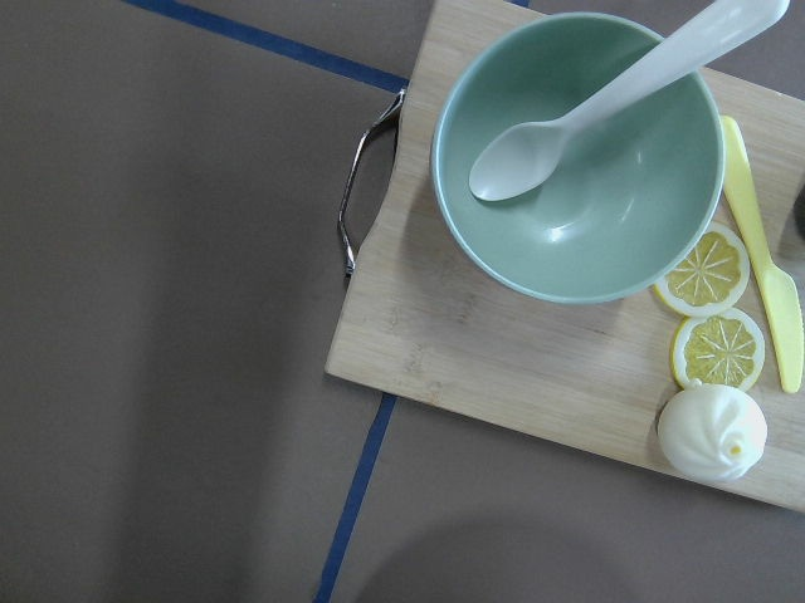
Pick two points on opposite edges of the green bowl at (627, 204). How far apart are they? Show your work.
Actual size ≈ 13.5 cm
Edge pixels: (478, 57), (677, 261)
Apparent size = √((677 - 478)² + (261 - 57)²) = 285 px
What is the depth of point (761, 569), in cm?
37.7
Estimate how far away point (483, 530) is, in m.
0.37
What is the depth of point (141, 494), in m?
0.36
